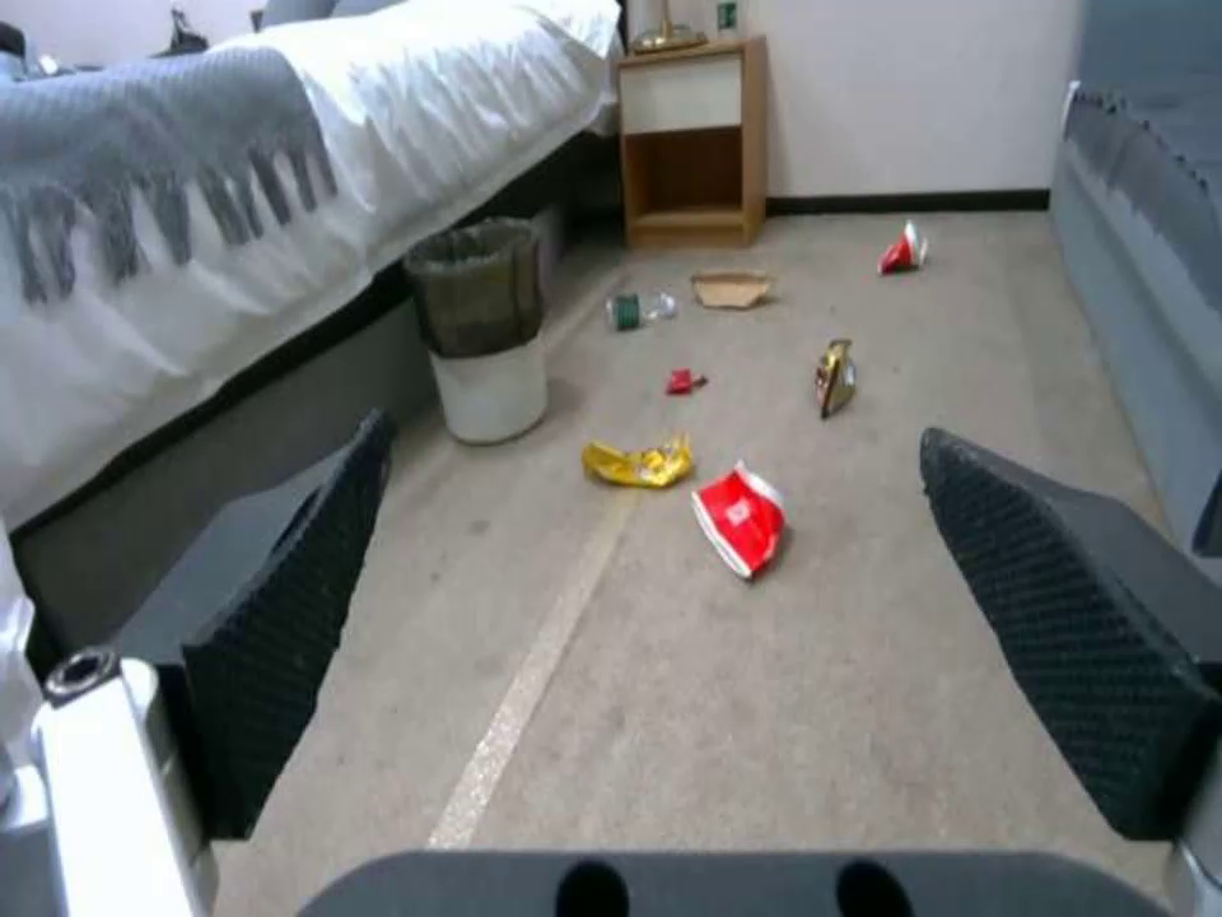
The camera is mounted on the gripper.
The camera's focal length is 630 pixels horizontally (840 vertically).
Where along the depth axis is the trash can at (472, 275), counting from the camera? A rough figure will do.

1.01 metres, roughly.

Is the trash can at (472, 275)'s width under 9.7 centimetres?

No

